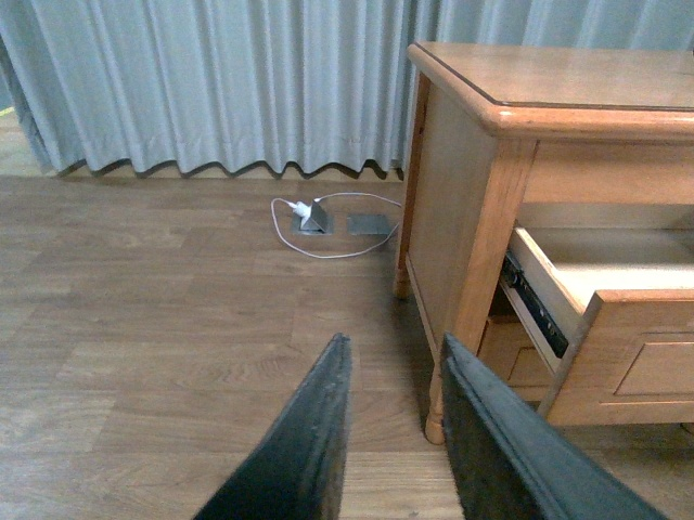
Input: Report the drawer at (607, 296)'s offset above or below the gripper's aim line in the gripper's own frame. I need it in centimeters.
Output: 9.6 centimeters down
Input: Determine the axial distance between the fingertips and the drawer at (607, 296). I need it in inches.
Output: 6.6 inches
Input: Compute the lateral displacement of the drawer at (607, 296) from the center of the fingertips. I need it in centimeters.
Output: 17.1 centimeters to the right
